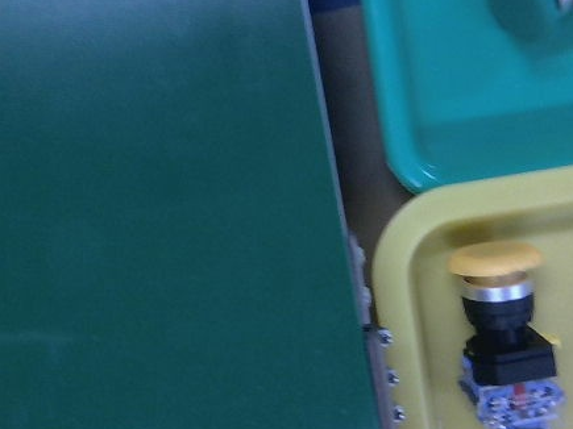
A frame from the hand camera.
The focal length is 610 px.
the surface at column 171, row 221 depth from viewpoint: 0.206 m
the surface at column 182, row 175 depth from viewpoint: 0.205 m
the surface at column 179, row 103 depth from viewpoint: 0.203 m
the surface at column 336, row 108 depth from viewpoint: 0.273 m
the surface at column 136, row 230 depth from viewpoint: 0.206 m
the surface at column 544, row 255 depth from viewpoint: 0.281 m
